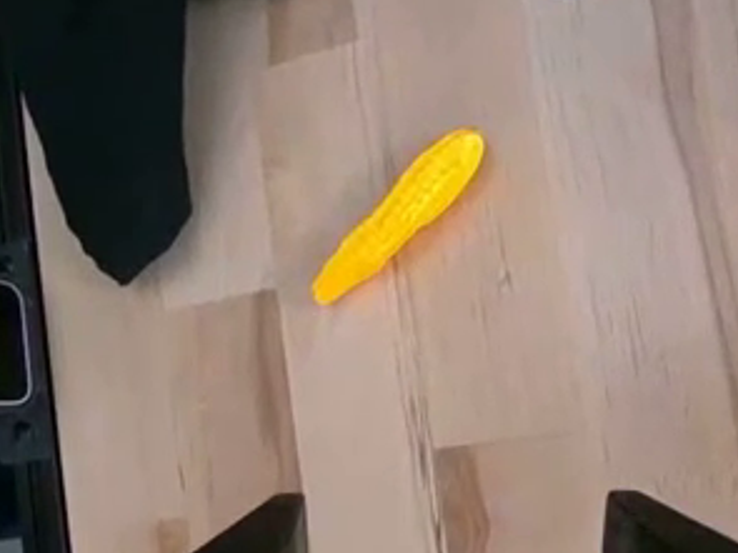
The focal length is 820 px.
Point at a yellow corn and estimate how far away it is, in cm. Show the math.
Location: (436, 176)
Edge pixels: (317, 299), (479, 136)
Span in the image = sqrt((479 - 317)^2 + (299 - 136)^2) = 230 px
True span: about 6.5 cm
Distance = focal length * true span / span in the image = 820 * 6.5 / 230 = 23.2 cm
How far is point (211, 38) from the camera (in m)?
0.27
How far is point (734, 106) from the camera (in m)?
0.21
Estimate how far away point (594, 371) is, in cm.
22.0
